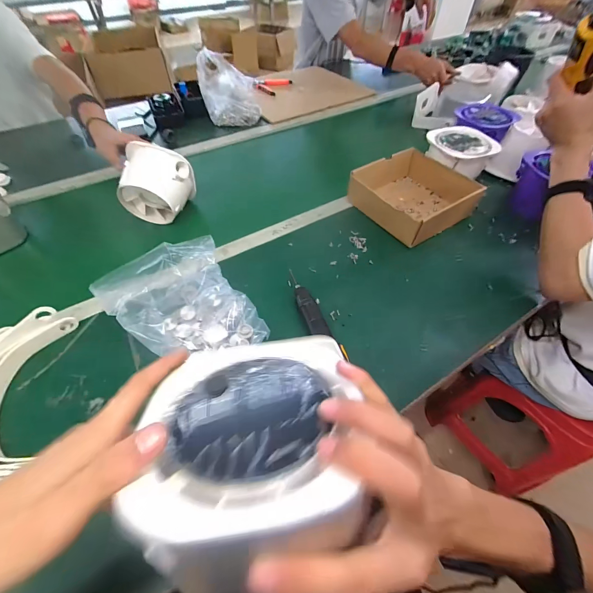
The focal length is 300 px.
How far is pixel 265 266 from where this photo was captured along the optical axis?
0.567 m

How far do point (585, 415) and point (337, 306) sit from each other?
0.600m

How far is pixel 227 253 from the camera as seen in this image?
587 millimetres

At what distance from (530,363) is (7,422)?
93.0cm

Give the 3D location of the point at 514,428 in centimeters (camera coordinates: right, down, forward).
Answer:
(72.8, 43.9, 99.7)

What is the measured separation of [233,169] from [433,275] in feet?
2.396

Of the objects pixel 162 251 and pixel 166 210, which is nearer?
pixel 162 251

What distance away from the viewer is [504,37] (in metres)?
1.280

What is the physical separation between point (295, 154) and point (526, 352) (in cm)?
92.0

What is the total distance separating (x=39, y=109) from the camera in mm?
914

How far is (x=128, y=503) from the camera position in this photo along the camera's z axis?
0.144m

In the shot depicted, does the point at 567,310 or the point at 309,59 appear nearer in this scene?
the point at 567,310

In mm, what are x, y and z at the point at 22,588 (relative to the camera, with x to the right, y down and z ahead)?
(-274, 292, 299)

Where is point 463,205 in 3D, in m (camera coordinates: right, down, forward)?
(0.331, -0.181, 0.592)

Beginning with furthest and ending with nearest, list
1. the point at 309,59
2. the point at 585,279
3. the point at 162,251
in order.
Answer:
the point at 309,59, the point at 585,279, the point at 162,251

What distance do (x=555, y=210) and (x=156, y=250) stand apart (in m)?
0.591

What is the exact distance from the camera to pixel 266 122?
961mm

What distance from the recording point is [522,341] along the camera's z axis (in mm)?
666

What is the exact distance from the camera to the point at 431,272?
0.558 meters

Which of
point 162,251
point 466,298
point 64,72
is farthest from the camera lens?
point 64,72

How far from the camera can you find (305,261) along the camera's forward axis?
0.579m

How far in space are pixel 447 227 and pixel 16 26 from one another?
114.0 centimetres

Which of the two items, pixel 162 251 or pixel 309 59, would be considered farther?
pixel 309 59
